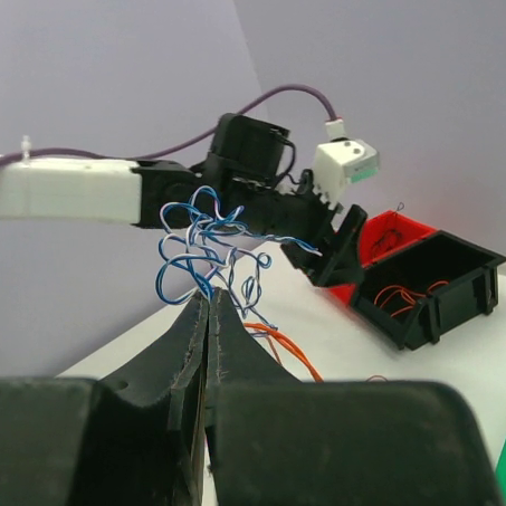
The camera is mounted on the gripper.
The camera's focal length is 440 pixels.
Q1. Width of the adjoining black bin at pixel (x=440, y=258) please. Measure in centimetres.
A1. The adjoining black bin at pixel (x=440, y=258) measures 13 centimetres across.

